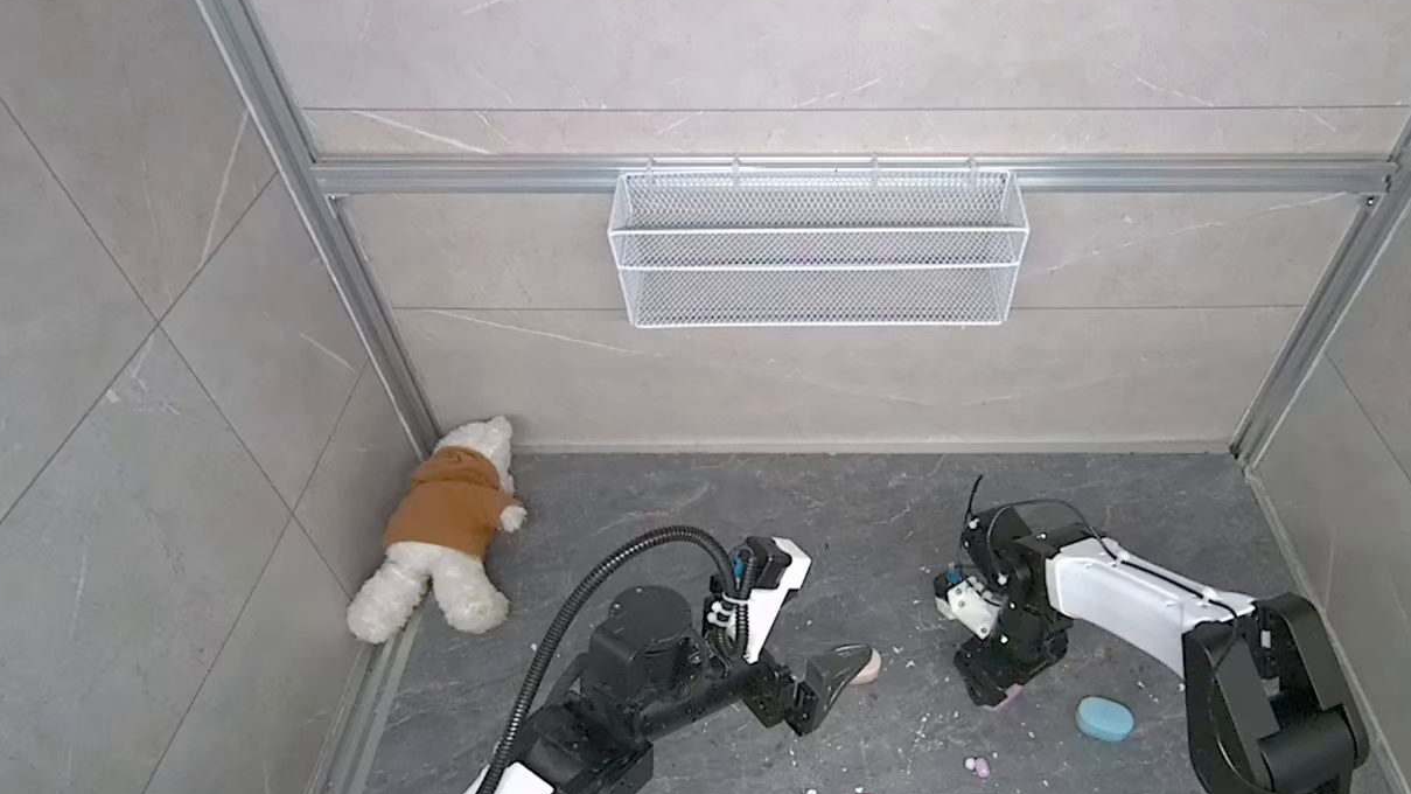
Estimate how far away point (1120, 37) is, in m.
0.841
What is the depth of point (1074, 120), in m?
0.907
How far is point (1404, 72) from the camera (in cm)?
87.5
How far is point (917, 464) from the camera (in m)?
1.223
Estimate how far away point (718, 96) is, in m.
0.885
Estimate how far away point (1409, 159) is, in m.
0.915
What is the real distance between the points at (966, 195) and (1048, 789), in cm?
65.4
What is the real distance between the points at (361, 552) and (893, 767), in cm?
69.3
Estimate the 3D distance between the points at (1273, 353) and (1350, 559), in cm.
29.1
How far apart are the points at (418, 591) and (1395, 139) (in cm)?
123.4
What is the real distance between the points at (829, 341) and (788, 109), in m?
0.305
